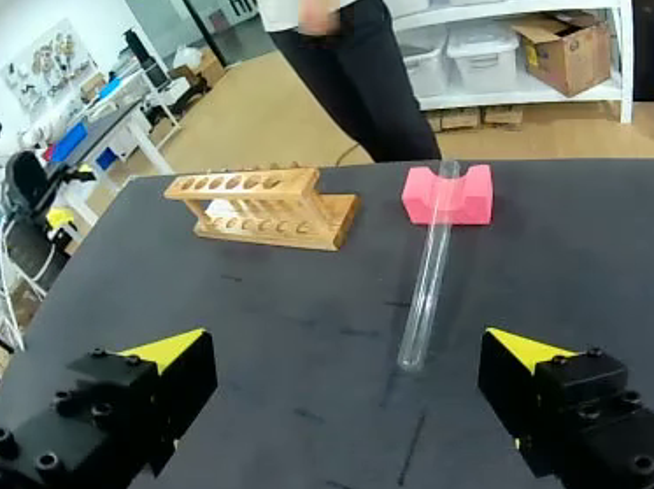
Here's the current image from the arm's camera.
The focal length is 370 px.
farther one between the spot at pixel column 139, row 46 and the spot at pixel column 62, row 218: The spot at pixel column 139, row 46
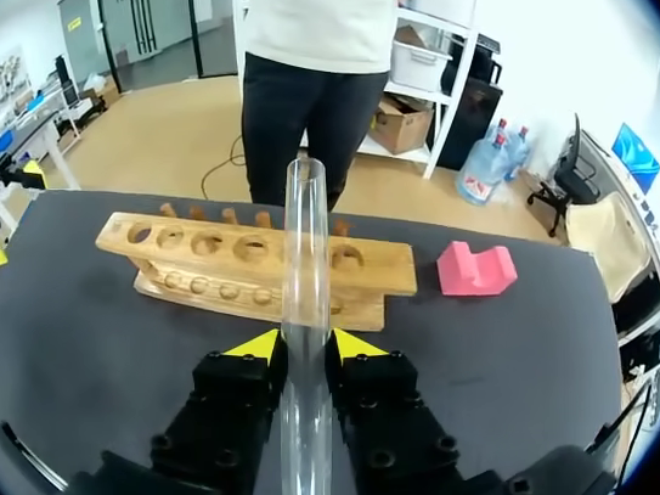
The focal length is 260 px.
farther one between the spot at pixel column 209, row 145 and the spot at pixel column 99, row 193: The spot at pixel column 209, row 145
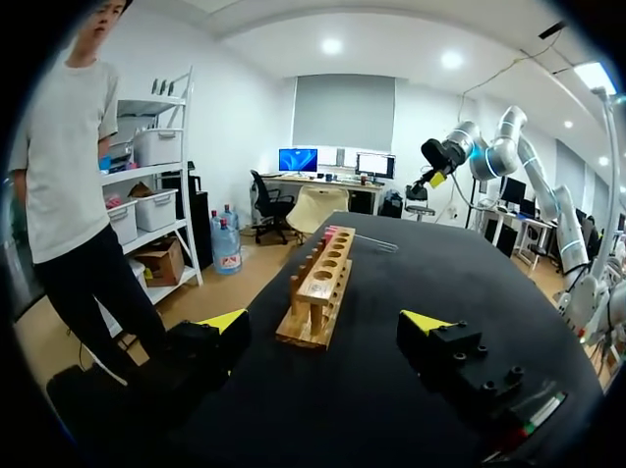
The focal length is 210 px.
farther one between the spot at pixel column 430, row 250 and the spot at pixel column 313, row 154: The spot at pixel column 313, row 154
